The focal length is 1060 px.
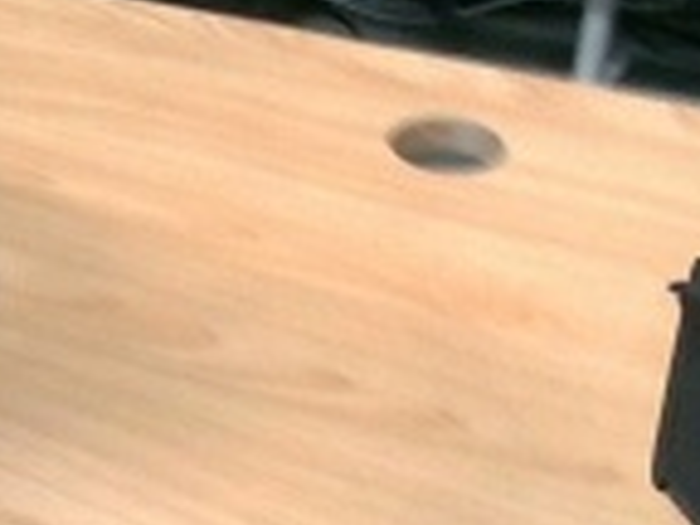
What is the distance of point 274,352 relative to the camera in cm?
36.3

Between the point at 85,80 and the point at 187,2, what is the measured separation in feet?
4.224

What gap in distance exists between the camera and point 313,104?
0.509m

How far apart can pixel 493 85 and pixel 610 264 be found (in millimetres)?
151

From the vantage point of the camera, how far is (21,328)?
0.363 meters

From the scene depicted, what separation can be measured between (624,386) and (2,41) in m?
0.377

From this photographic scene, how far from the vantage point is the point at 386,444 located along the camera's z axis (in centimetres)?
33.1

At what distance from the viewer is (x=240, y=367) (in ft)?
1.165

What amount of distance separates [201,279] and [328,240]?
55 mm

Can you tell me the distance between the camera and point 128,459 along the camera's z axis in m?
0.317

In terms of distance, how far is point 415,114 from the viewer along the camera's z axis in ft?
1.662

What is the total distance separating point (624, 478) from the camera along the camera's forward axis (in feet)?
1.070

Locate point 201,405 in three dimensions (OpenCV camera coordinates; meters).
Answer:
(-0.048, 0.046, 0.338)

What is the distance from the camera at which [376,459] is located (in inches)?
12.81

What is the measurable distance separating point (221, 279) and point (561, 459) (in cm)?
13.7

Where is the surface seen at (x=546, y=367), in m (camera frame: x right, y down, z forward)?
(0.063, 0.035, 0.366)

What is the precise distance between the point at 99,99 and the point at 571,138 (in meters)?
0.220

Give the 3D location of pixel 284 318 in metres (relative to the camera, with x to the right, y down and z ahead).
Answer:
(-0.025, 0.020, 0.378)
